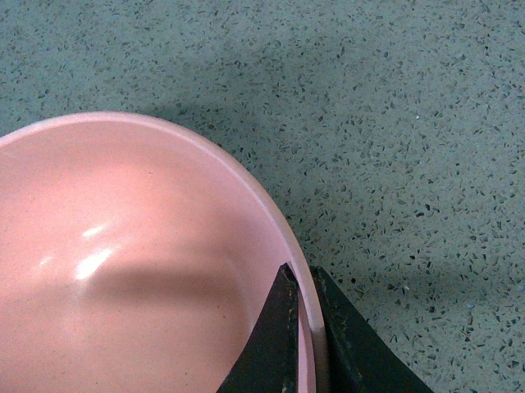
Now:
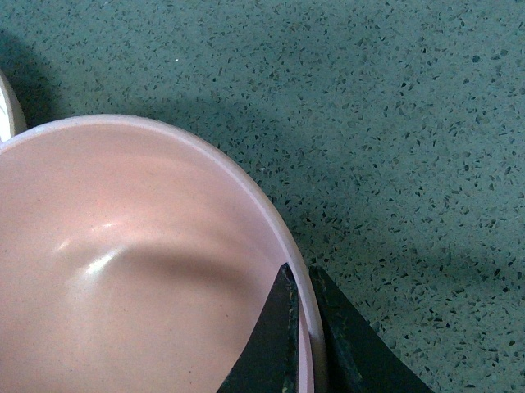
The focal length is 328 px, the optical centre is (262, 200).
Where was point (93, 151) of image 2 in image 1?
moved
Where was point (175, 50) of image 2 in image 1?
out of view
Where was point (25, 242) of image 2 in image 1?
out of view
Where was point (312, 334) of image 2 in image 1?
on the gripper
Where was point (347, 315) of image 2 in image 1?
on the gripper
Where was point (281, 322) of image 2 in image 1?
on the gripper
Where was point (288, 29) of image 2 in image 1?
out of view
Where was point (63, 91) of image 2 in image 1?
out of view
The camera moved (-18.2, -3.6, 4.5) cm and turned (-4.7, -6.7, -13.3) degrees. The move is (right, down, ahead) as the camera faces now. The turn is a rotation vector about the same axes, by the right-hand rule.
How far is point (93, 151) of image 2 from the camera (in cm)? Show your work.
Same point in image 1: it moved, so can't triangulate
Depth ~ 10.7 cm
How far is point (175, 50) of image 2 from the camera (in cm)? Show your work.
Same point in image 1: out of view, so can't triangulate
Depth ~ 17.3 cm
